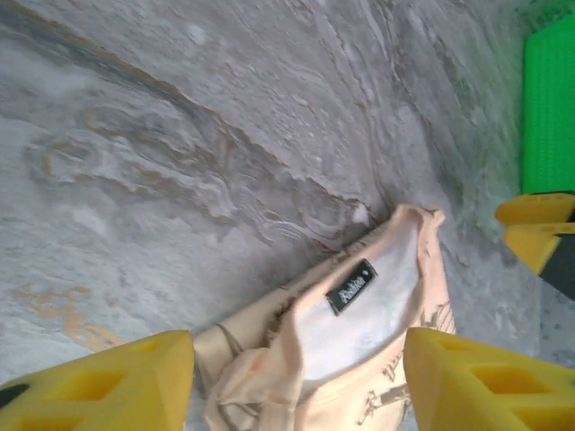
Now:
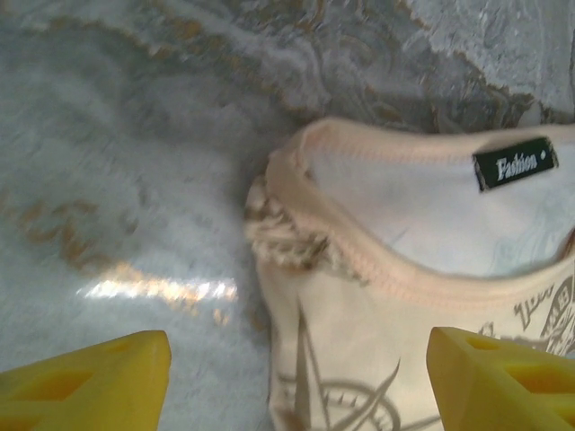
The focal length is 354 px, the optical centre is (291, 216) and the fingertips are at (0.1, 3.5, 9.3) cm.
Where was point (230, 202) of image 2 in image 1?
[179, 281]
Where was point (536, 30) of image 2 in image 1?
[350, 164]
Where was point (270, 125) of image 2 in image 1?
[202, 228]
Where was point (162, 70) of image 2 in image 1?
[137, 200]
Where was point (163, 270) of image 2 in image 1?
[133, 334]
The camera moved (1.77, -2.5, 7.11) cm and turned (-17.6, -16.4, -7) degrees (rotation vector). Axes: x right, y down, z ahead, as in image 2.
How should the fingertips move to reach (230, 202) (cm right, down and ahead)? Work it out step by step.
Match in image 1: (179, 281)
Lens distortion: small
With the camera's turn undone = (179, 281) rotated by (17.6, 16.4, 7) degrees = (284, 163)
Parallax in x = 284 - 230 = 54 px
Pixels from centre = 284 - 291 = -7 px
Depth = (focal length * move right - pixels from centre * move ahead) / parallax = (354 * 1.77 - (-7) * 7.11) / 54 = (626.58 - (-49.77)) / 54 = 676.35 / 54 = 12.5 cm
Right of the camera = (x - centre x) * depth / focal length = (230 - 291) * 12.5 / 354 = -2.2 cm
Down from the camera = (y - centre y) * depth / focal length = (202 - 216) * 12.5 / 354 = -0.5 cm
Offset = (right, down, depth) - fingertips = (-2.2, -0.5, 12.5) - (0.1, 3.5, 9.3) = (-2.3, -4.0, 3.2) cm
Between the fingers? no
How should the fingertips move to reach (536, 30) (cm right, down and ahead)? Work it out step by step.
Match in image 1: (350, 164)
Lens distortion: too large to triangulate
Estimated depth: about 16.3 cm
Right of the camera: about 11.5 cm
Down from the camera: about -8.7 cm
Offset = (right, down, depth) - fingertips = (11.5, -8.7, 16.3) - (0.1, 3.5, 9.3) = (11.4, -12.2, 7.0) cm
Between the fingers? no
